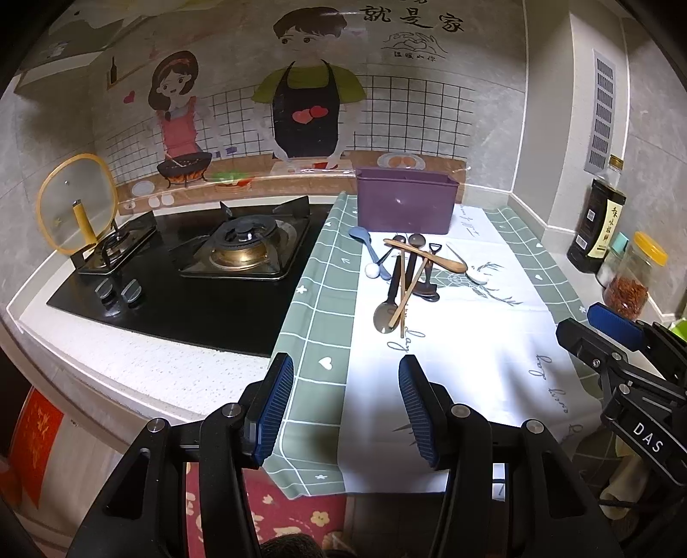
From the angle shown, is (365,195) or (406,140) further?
(406,140)

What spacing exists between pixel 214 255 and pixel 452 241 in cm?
43.9

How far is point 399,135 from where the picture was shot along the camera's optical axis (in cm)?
54.0

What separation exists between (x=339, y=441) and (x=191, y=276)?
13.78 inches

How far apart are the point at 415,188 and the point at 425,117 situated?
246 mm

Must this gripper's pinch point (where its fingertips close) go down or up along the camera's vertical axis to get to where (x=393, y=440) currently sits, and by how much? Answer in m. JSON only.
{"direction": "down", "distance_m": 0.093}

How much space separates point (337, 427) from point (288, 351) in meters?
0.096

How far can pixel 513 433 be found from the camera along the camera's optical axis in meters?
0.064

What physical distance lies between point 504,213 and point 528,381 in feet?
1.599

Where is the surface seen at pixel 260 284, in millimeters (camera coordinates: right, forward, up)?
(-122, 368, 8)

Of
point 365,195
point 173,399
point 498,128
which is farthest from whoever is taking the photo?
point 498,128

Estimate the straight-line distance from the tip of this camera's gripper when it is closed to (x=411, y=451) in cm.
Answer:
13.0

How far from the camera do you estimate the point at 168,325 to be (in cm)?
30.5

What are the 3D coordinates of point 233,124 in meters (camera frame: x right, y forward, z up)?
(-0.287, 0.540, 0.430)

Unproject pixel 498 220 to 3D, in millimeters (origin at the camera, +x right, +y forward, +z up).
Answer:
(374, 551, 171)

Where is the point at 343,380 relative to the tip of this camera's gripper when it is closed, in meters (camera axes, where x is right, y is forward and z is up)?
(-0.001, 0.123, -0.056)

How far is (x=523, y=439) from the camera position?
57 mm

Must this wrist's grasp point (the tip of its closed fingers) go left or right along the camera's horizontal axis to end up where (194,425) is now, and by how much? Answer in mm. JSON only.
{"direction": "left", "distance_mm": 50}

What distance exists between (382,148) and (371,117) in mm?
83

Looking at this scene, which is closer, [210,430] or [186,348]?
[210,430]

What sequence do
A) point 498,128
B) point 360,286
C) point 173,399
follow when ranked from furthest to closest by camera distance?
1. point 498,128
2. point 360,286
3. point 173,399

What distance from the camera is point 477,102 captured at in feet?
1.475

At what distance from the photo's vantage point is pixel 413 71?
0.428 metres

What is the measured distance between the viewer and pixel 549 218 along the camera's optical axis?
16.68 inches

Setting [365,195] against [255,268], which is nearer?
[255,268]

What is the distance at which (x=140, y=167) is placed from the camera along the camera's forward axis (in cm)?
60.6

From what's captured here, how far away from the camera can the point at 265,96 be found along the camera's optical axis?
1.616 feet
